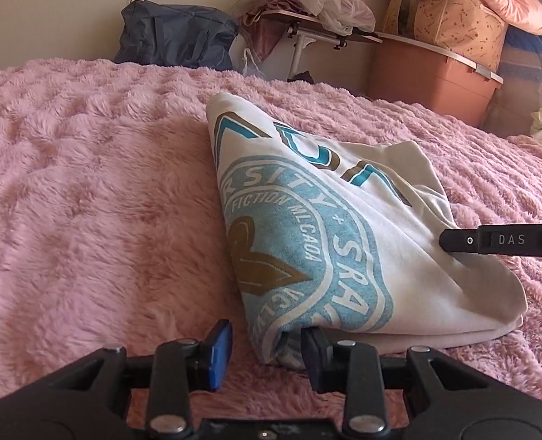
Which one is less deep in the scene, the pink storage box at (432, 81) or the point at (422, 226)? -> The point at (422, 226) is nearer the lens.
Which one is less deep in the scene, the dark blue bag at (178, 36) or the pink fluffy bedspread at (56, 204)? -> The pink fluffy bedspread is nearer the lens.
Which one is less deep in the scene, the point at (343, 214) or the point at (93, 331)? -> The point at (93, 331) is nearer the lens.
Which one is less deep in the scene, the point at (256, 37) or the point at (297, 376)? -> The point at (297, 376) is nearer the lens.
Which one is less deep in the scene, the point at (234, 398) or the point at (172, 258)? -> The point at (234, 398) is nearer the lens.
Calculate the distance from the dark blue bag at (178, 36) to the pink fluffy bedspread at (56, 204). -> It comes to 128.4 cm.
